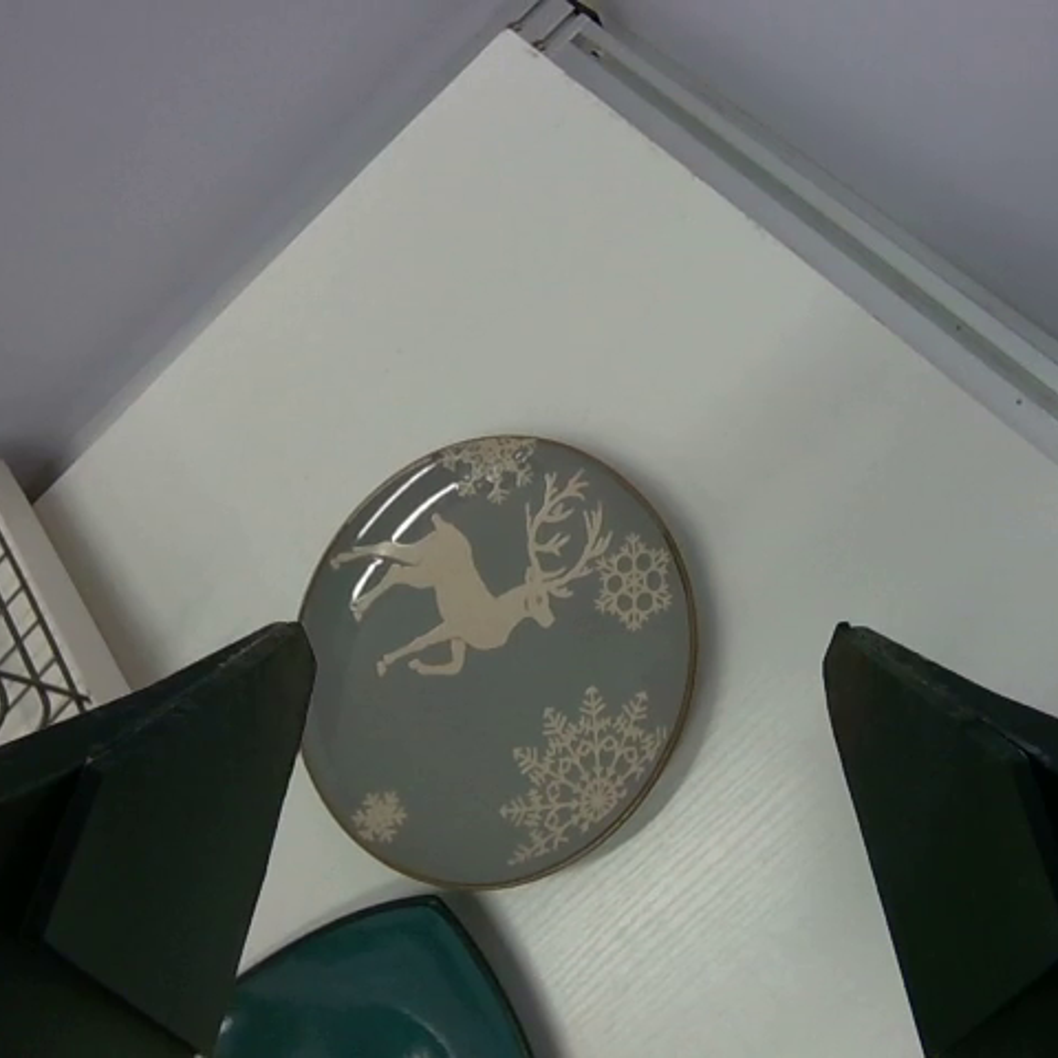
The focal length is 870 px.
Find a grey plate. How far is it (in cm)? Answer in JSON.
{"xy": [497, 616], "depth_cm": 41.9}
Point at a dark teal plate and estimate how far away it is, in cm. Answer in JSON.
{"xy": [389, 981], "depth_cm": 37.3}
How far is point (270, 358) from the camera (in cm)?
54.8
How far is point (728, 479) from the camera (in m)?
0.402
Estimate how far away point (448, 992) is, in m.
0.361
